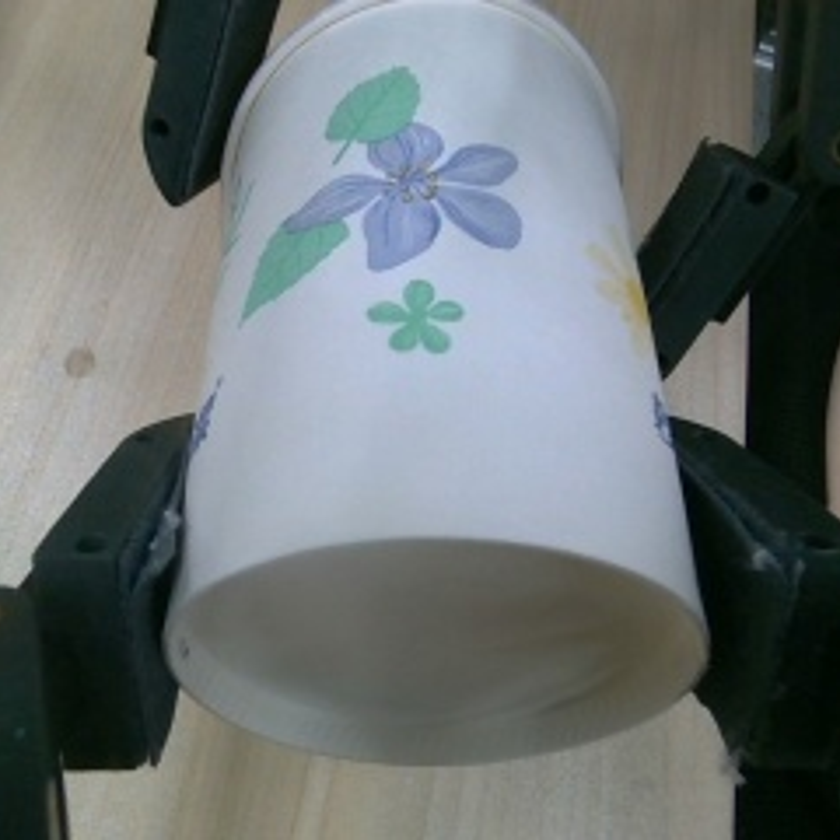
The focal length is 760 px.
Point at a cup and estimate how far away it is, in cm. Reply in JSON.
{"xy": [435, 607], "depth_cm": 6.3}
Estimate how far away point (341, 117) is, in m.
0.084
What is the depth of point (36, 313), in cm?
15.9
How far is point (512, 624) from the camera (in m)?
0.065
